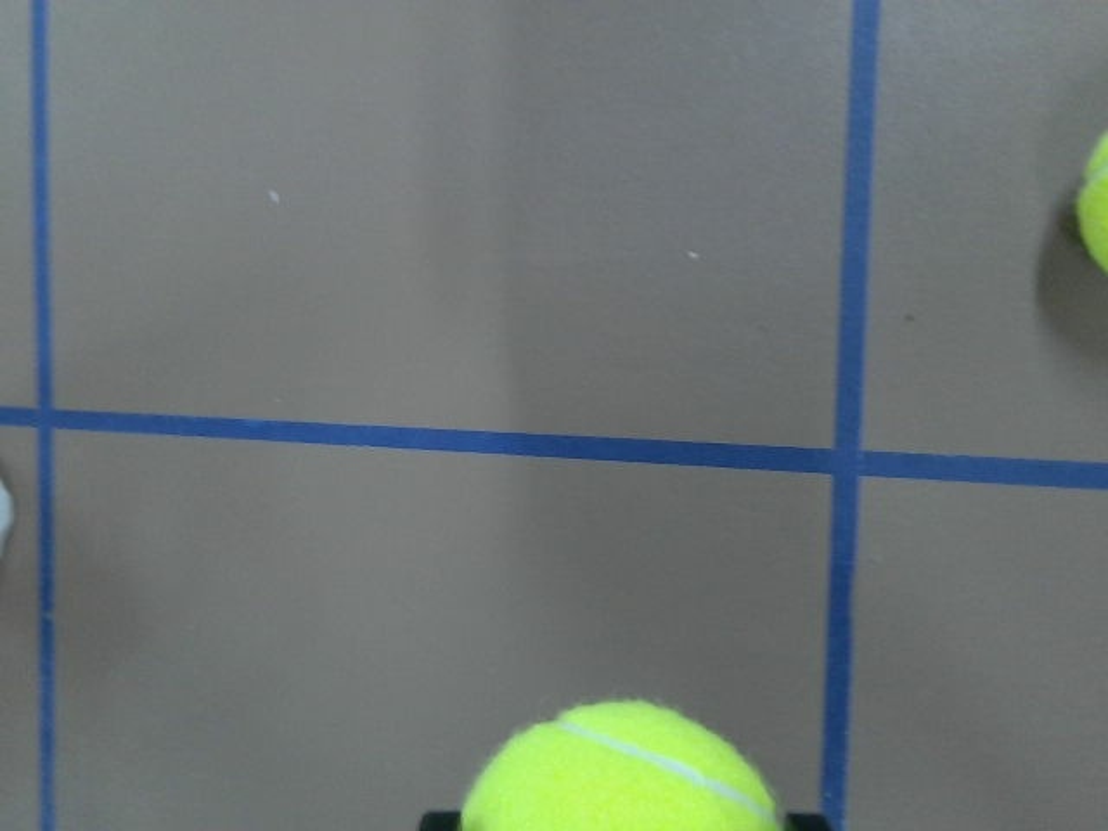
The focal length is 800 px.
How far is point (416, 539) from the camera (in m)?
0.37
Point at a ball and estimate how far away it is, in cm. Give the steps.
Pixel: (617, 766)
Endpoints: (487, 765), (752, 765)
Span in the image = 752 - 487 = 265 px
True span ~ 5.1 cm
Depth = focal length * true span / span in the image = 800 * 5.1 / 265 = 15.4 cm
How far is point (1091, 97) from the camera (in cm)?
29.2
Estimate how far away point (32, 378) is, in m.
0.42
